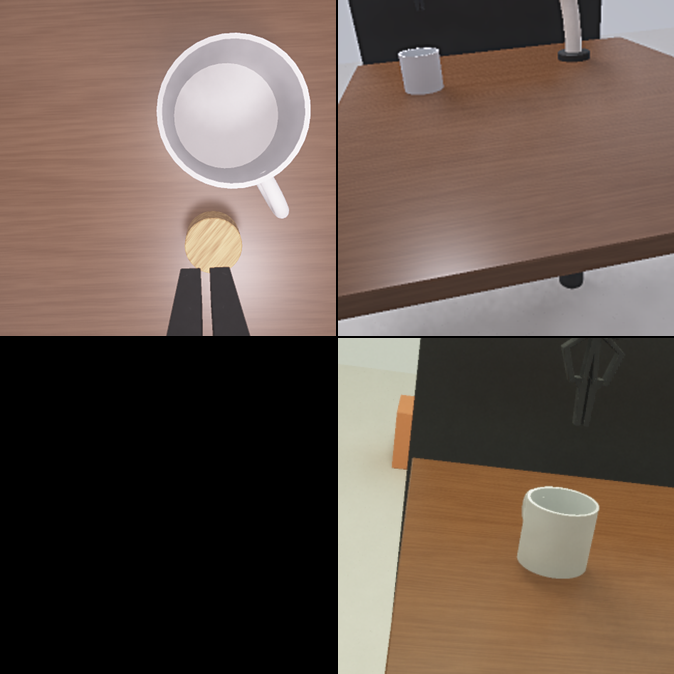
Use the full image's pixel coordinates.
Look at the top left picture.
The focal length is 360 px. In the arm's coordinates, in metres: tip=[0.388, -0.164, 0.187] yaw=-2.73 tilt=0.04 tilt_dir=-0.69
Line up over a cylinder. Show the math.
Cylinder: pixel (213, 241)
Going straight down, the gripper lands at: (206, 200)
Offset right in the picture ~ 0.005 m
Offset up in the picture ~ -0.028 m
Picture right, in the arm's axes = (cos(yaw), sin(yaw)) = (cos(-2.73), sin(-2.73)) = (-0.916, -0.400)
Picture up, in the arm's axes = (-sin(yaw), cos(yaw)) = (0.400, -0.916)
Move = offset right * picture right + offset up * picture up = 0.005 * (-0.916, -0.400) + (-0.028) * (0.400, -0.916) = (-0.016, 0.024) m
Goal = tip + move = (0.388, -0.164) + (-0.016, 0.024) = (0.372, -0.140) m
Length of the move = sqrt((-0.016)**2 + 0.024**2) = 0.029 m
Already lined up (within 0.02 m)? 0.029 >= 0.02, so no
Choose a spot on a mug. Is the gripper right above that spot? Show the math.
Mug: pixel (235, 113)
Going straight down, the gripper lands at: (206, 200)
Offset right in the picture ~ 0.027 m
Offset up in the picture ~ 0.072 m
Picture right, in the arm's axes = (cos(yaw), sin(yaw)) = (cos(-2.73), sin(-2.73)) = (-0.916, -0.400)
Picture up, in the arm's axes = (-sin(yaw), cos(yaw)) = (0.400, -0.916)
Move = offset right * picture right + offset up * picture up = 0.027 * (-0.916, -0.400) + 0.072 * (0.400, -0.916) = (0.004, -0.077) m
Goal = tip + move = (0.388, -0.164) + (0.004, -0.077) = (0.392, -0.241) m
Length of the move = sqrt(0.004**2 + (-0.077)**2) = 0.077 m
Lined up (within 0.02 m)? 0.077 >= 0.02, so no
